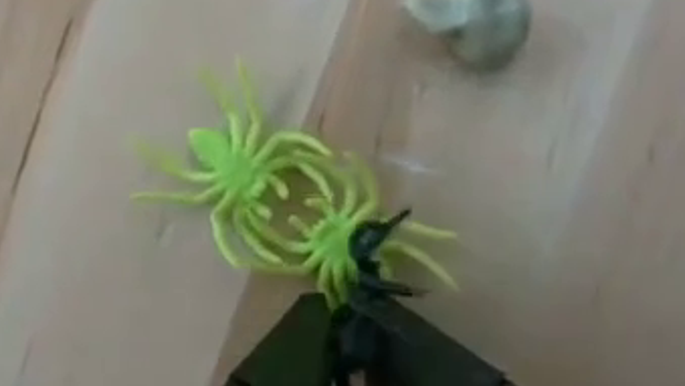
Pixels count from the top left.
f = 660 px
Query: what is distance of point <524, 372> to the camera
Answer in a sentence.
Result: The distance from the camera to point <524, 372> is 10.9 centimeters.
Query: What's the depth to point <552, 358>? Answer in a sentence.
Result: Point <552, 358> is at a depth of 10.9 centimeters.
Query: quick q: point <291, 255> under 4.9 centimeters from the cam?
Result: No
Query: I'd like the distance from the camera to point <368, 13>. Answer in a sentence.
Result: In this image, the depth of point <368, 13> is roughly 11.1 centimeters.
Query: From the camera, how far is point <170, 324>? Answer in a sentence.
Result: From the viewpoint of this photo, point <170, 324> is 11.2 centimeters away.
